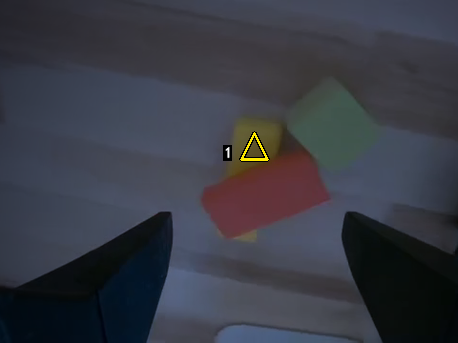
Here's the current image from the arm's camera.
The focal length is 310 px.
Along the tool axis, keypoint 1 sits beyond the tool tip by 64 mm.
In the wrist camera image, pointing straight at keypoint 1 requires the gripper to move up.
